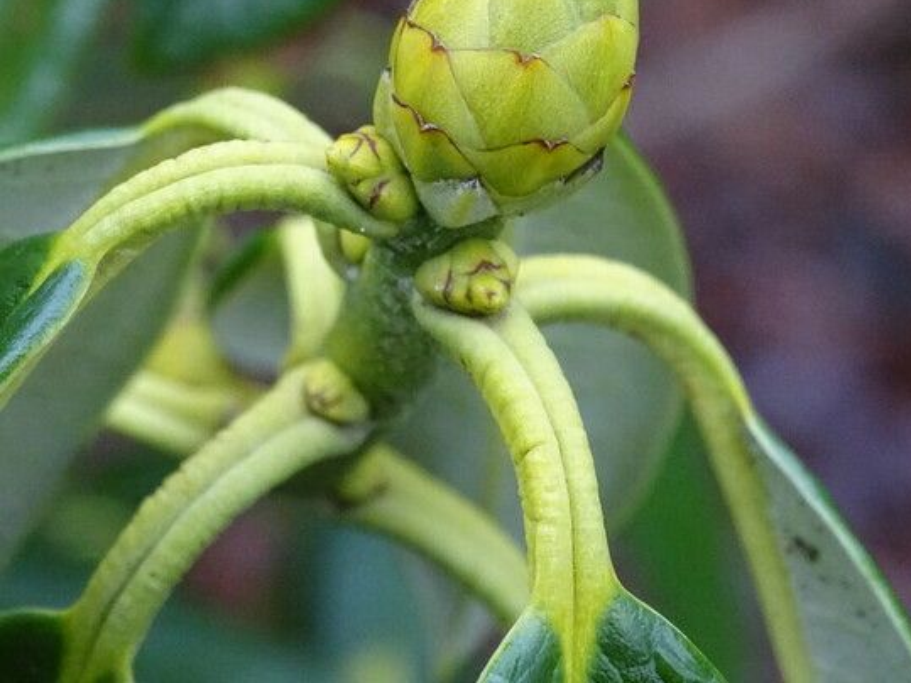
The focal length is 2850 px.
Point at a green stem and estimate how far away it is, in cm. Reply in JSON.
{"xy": [540, 462], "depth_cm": 21.1}
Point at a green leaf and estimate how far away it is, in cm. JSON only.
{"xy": [583, 354], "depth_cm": 29.3}
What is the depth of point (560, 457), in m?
0.21
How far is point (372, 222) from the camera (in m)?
0.23
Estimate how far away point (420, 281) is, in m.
0.23
